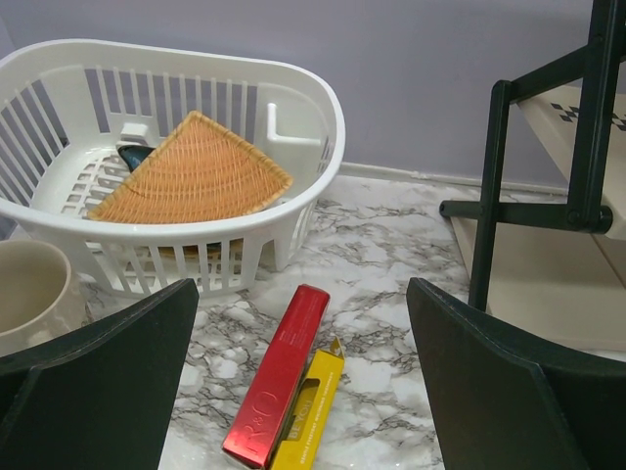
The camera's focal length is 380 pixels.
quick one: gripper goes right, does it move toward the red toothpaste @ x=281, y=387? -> No
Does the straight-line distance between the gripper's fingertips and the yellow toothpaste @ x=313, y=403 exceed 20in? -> No
